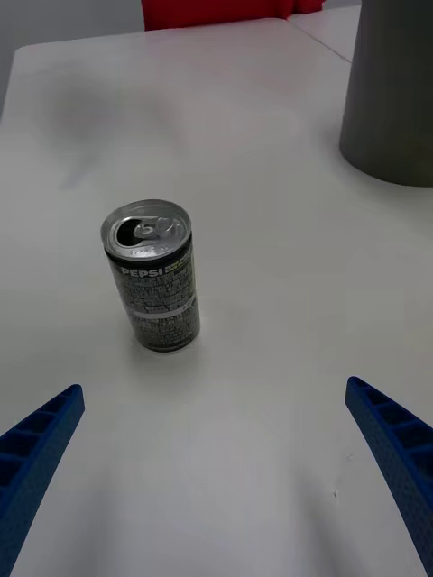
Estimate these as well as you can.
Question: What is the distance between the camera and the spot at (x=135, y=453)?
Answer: Roughly 21.7 cm.

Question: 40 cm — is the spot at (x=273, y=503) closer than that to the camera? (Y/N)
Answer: Y.

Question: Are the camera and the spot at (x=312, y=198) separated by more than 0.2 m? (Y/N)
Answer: Y.

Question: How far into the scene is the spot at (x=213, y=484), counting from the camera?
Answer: Roughly 20.6 cm.

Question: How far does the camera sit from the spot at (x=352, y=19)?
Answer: Roughly 77.1 cm.

